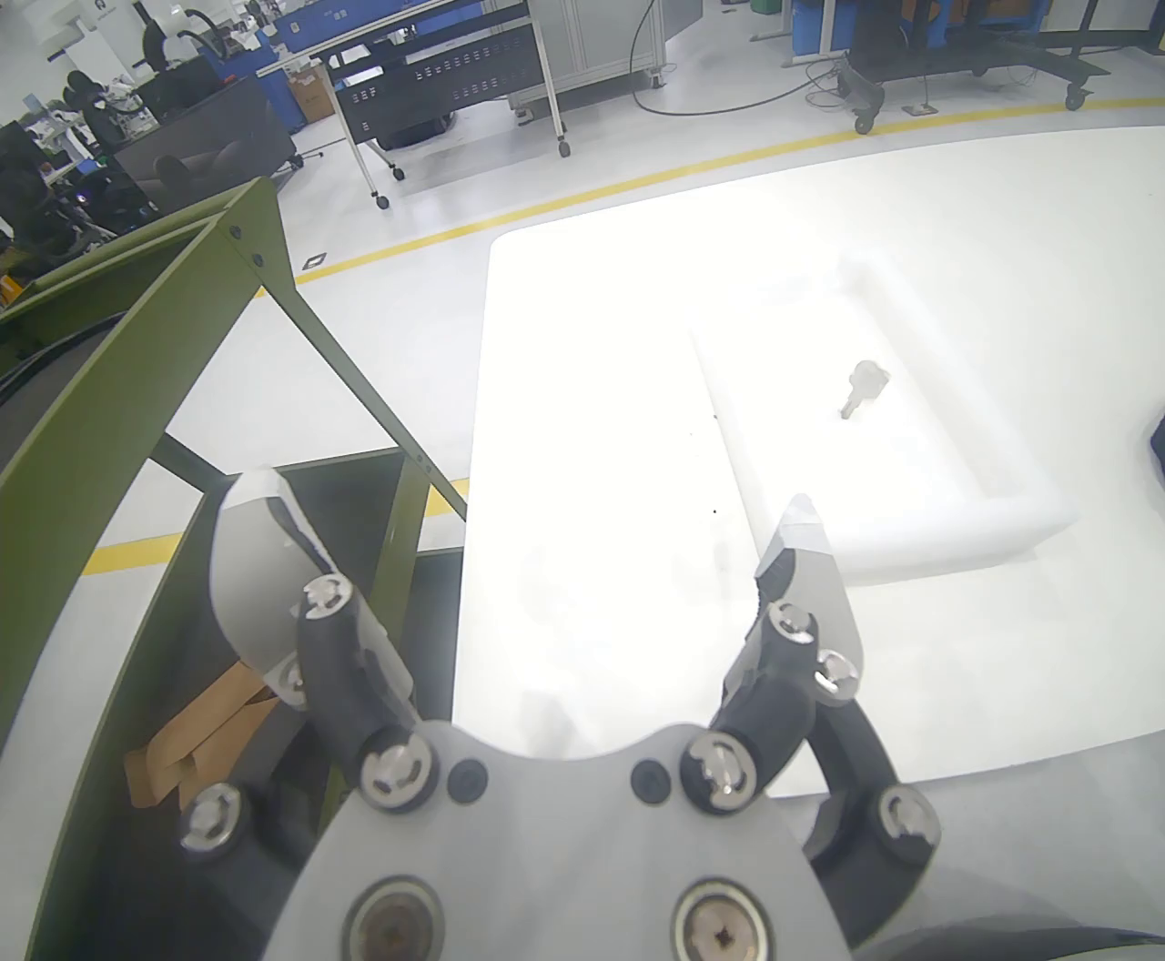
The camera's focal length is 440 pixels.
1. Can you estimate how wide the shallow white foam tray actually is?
I'd say 17 centimetres.
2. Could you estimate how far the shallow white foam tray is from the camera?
It's about 27 centimetres away.
